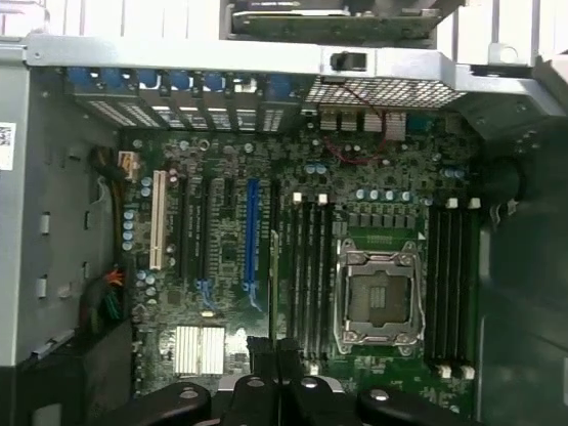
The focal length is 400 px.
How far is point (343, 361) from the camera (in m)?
0.360
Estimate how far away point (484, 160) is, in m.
0.358
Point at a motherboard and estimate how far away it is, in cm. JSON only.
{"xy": [326, 232], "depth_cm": 36.2}
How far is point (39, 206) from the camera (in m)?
0.236
